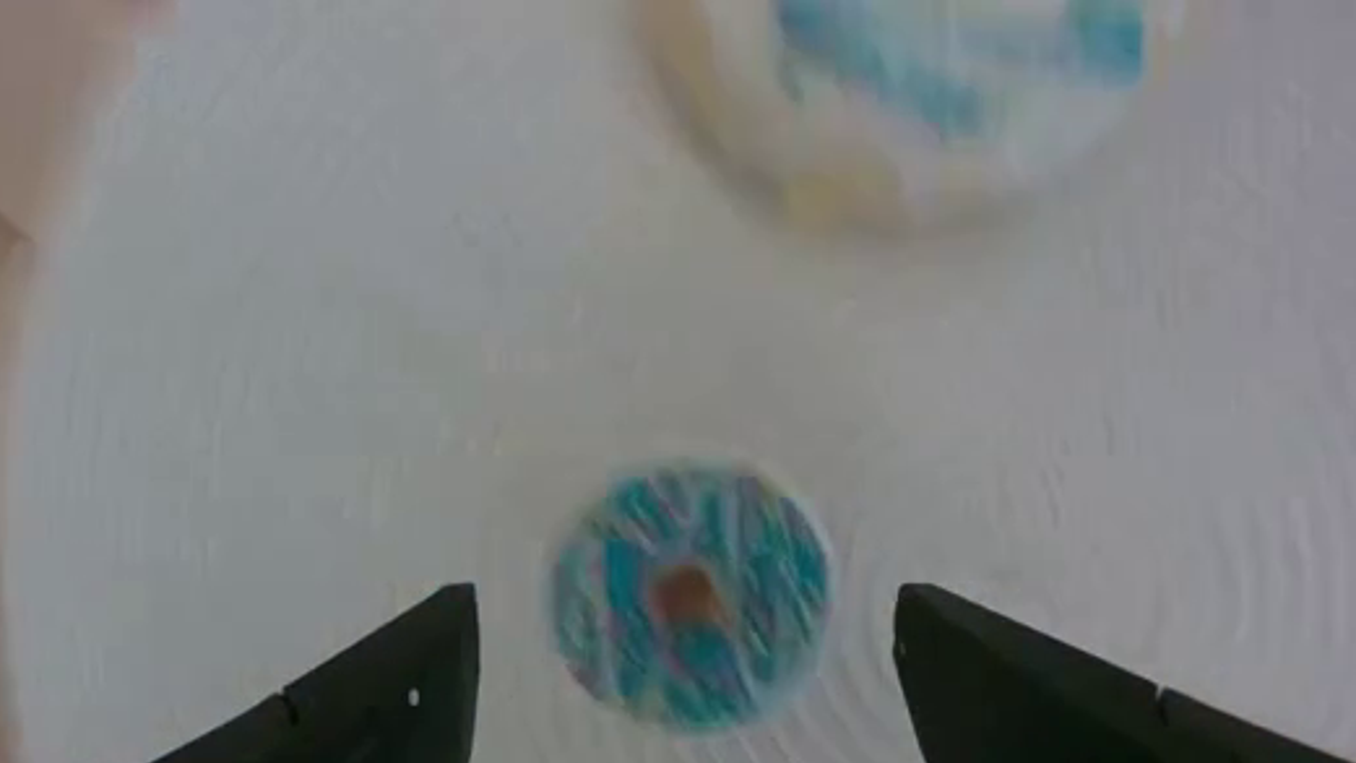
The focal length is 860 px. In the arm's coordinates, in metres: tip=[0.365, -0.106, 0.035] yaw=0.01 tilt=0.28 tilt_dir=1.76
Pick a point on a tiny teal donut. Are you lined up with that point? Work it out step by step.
Tiny teal donut: pixel (691, 595)
Spot straight below the gripper: (682, 559)
Gap right in the image ≈ 0.002 m
Gap up in the image ≈ -0.006 m
Image right, in the arm's axes = (cos(yaw), sin(yaw)) = (cos(0.01), sin(0.01)) = (1.000, 0.010)
Image up, in the arm's axes = (-sin(yaw), cos(yaw)) = (-0.010, 1.000)
Move = gap right × image right + gap up × image up = 0.002 × (1.000, 0.010) + (-0.006) × (-0.010, 1.000) = (0.002, -0.006) m
Goal = tip + move = (0.365, -0.106) + (0.002, -0.006) = (0.367, -0.112) m
Distance to move = √(0.002² + (-0.006)²) = 0.006 m
Lined up (within 0.02 m)? 0.006 < 0.02, so yes
